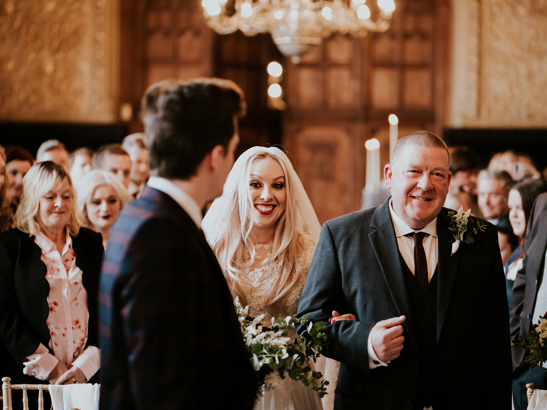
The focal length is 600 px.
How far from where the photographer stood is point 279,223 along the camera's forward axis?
10.6 feet

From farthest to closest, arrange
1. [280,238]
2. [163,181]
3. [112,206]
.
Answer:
[112,206], [280,238], [163,181]

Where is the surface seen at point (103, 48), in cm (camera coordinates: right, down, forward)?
(-247, -227, 874)

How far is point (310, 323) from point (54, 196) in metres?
1.98

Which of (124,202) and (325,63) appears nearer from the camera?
(124,202)

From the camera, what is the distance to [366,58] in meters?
9.05

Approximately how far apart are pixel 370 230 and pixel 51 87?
741 centimetres

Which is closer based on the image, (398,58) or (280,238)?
(280,238)

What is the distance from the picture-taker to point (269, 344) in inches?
93.8

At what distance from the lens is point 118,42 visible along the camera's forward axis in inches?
350

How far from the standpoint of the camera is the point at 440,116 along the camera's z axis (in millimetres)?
8996

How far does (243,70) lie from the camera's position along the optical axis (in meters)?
9.32

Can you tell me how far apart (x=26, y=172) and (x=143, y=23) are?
14.5ft

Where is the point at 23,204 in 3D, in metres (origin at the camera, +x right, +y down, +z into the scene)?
(-1.51, 0.00, 3.64)

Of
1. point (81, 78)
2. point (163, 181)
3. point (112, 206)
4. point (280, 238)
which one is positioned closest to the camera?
point (163, 181)

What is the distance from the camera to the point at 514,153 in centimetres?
705

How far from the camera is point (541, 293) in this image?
3.43 meters

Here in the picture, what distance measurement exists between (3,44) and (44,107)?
1.03 meters

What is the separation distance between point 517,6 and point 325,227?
7.56 metres

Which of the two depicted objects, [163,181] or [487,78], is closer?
[163,181]

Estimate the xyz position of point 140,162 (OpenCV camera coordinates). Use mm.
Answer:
(-1385, -445, 6262)

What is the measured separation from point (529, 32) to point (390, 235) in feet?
24.5

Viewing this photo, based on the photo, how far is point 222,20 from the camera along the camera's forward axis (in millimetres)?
7124
